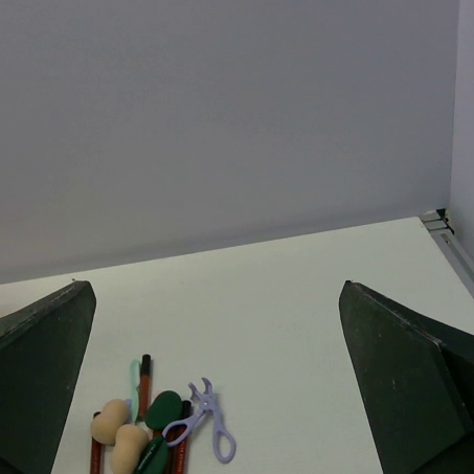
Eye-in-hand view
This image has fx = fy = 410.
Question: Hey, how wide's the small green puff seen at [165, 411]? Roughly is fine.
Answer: The small green puff seen at [165, 411]: about 5 cm.

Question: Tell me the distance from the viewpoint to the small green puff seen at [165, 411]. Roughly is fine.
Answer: The camera is 50 cm from the small green puff seen at [165, 411].

